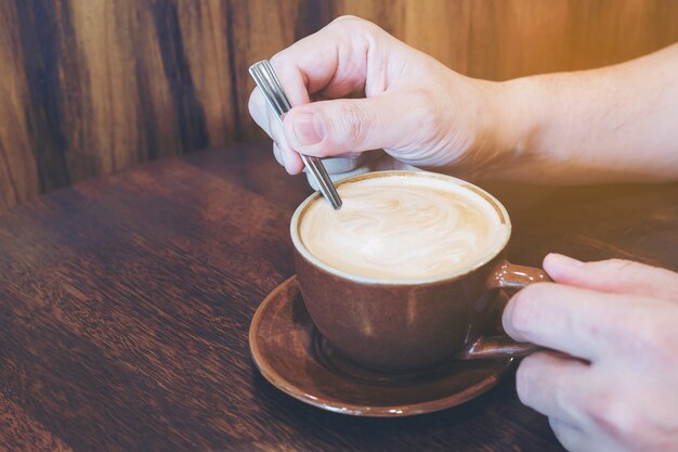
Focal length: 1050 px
Range to the brown ceramic coffee cup? 50.2 cm.
How much farther than the spot at 177,350 is the spot at 665,66 from the camera? 18.6 cm.
Compute the norm of the vector from the brown ceramic coffee cup at 412,304 to the brown saucer at 344,378. 6.3 cm.
Distance of the brown saucer from camera < 20 cm? Yes or no? No.
Is it more than 120 cm from the camera to the spot at 203,268? Yes or no? No.
Tell me the distance between the camera and the spot at 91,236. 69.4 cm.
Give me the direct distance from the spot at 177,350 to the spot at 91,236. 15.6 cm.
